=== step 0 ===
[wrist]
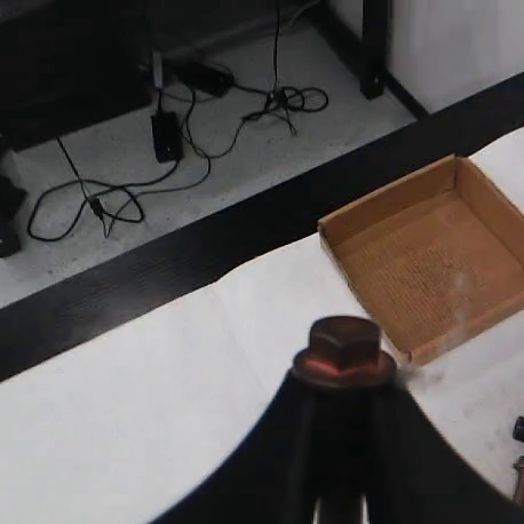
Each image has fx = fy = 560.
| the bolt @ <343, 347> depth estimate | 10.3 cm |
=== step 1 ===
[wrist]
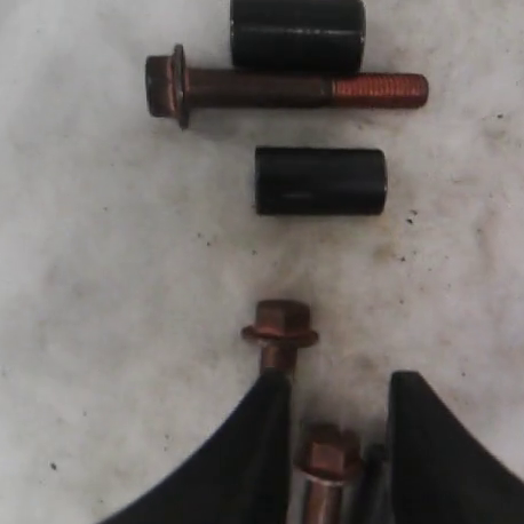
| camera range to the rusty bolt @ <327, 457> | 14.6 cm |
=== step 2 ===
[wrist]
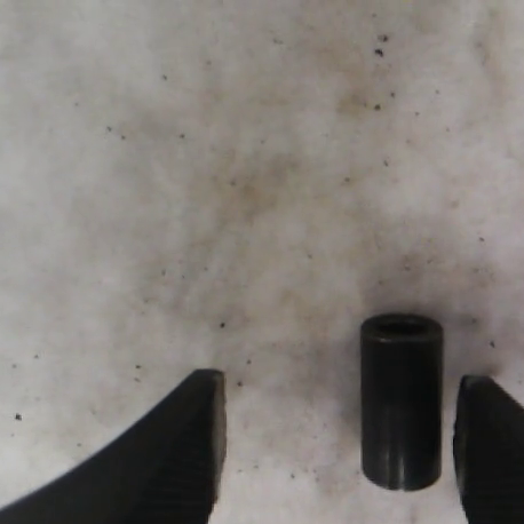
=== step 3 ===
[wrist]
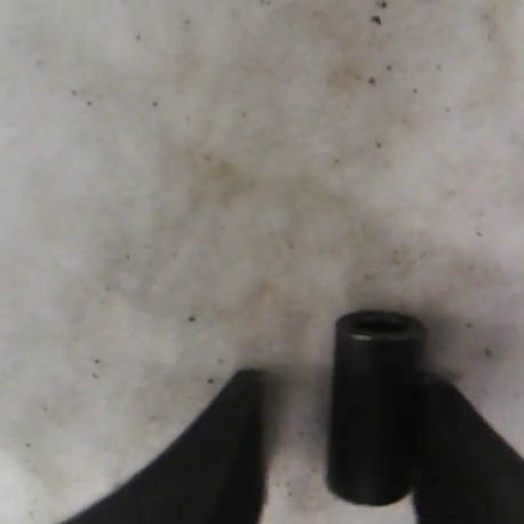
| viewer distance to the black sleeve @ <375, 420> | 10.6 cm |
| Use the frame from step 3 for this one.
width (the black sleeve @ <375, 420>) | 1.8 cm |
